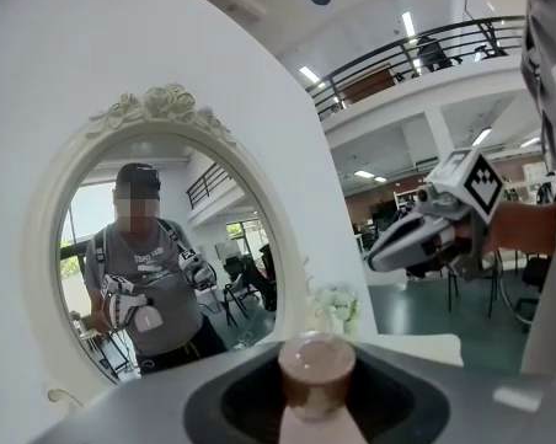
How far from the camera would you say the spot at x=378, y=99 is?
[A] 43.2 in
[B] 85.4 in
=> [B] 85.4 in
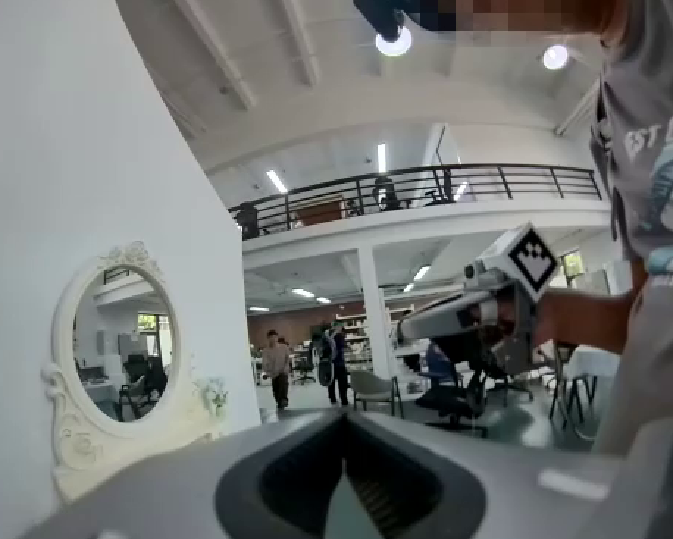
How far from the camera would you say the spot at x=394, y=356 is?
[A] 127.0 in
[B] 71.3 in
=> [A] 127.0 in
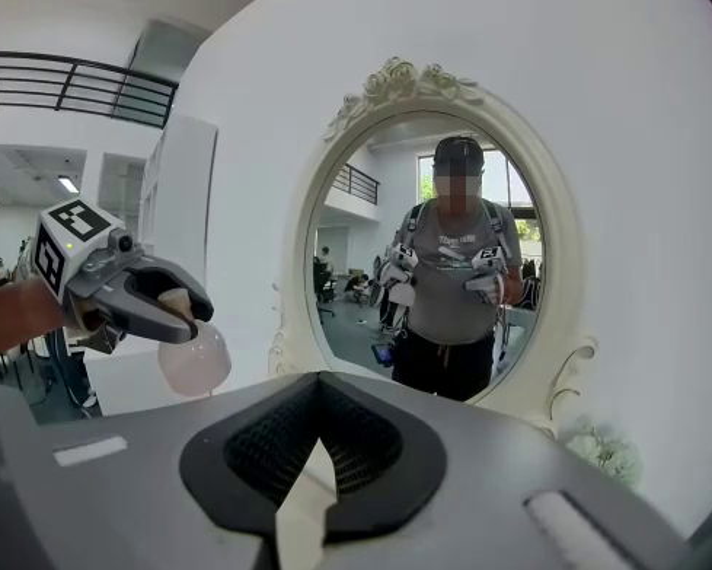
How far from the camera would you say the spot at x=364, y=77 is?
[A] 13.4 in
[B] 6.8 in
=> [A] 13.4 in
